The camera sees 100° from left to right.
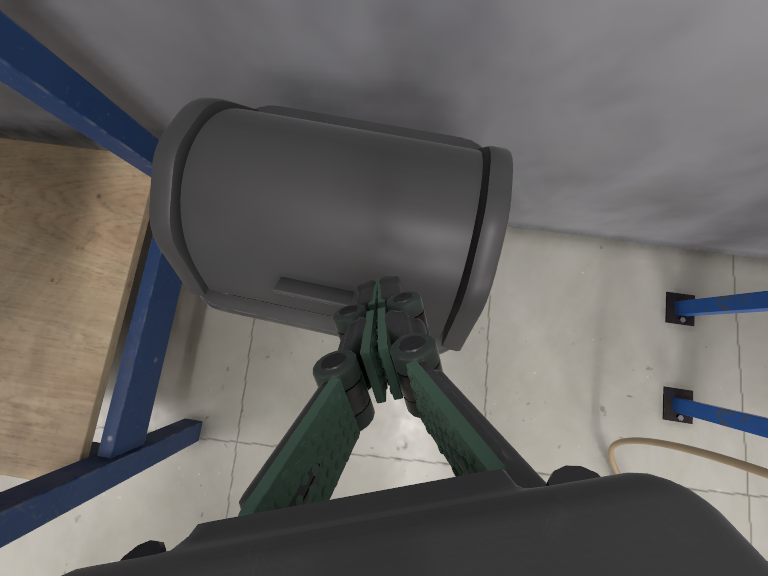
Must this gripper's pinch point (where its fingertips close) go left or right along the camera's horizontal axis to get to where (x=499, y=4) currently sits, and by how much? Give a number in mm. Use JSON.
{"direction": "right", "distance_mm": 100}

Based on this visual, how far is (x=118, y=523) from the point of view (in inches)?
27.89

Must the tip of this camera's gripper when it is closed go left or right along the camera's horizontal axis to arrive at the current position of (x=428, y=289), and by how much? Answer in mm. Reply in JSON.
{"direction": "right", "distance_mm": 41}

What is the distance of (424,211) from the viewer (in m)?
0.273

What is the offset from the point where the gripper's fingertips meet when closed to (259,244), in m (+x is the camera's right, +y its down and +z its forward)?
(-0.113, -0.052, 0.126)

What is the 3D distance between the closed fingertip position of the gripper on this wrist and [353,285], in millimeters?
138

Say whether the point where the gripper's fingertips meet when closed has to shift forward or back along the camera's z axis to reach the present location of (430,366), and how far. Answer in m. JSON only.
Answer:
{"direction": "back", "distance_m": 0.073}

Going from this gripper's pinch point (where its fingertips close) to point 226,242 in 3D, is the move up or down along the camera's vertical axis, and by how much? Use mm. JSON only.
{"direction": "up", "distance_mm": 54}

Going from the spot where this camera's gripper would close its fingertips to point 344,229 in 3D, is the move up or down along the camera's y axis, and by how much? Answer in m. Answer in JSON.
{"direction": "up", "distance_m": 0.063}

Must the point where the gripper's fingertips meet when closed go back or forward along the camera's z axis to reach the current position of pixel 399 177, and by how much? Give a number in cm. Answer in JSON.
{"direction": "forward", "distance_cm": 11.0}

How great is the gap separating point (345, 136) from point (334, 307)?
167 mm

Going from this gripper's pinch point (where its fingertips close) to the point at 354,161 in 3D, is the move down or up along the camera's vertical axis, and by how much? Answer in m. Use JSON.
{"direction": "up", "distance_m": 0.124}

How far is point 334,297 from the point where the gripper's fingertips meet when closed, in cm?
14.0

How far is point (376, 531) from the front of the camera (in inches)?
1.59

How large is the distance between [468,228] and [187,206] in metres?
0.250

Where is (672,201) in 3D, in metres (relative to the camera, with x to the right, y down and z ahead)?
(0.492, -0.148, 0.551)

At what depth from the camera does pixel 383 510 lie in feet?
0.153

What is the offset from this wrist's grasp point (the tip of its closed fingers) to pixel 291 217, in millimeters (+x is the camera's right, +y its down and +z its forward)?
(-81, -74, 113)

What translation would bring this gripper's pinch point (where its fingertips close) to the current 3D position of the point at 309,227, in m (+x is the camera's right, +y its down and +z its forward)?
(-0.065, -0.065, 0.113)

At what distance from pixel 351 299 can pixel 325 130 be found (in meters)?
0.164
